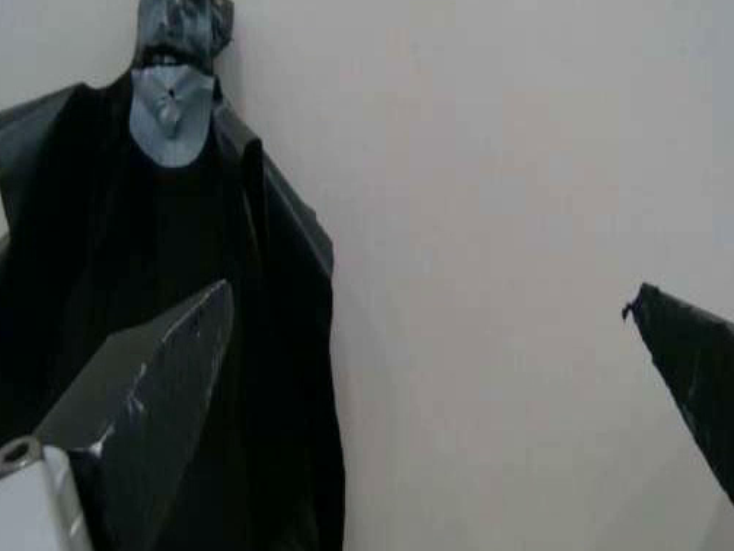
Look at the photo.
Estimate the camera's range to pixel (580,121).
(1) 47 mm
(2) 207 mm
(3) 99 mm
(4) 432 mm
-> (4)
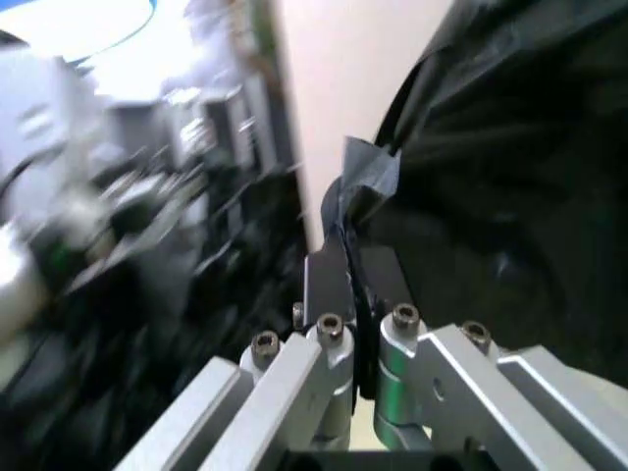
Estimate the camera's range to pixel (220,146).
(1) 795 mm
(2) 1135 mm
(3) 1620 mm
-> (2)
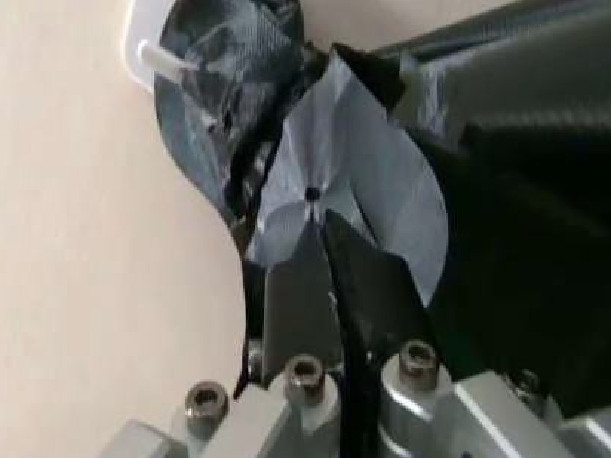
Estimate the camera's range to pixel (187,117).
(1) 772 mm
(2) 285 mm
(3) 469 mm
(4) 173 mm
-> (4)
